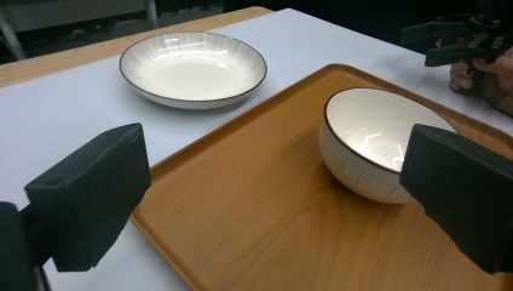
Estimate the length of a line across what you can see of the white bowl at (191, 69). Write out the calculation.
Physical span ≈ 17.4 cm
Edges: (121, 70), (265, 70)
Span in the image = 265 − 121 = 144 px
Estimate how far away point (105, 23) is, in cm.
182.9
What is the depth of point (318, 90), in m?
0.375
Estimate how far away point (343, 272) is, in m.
0.189
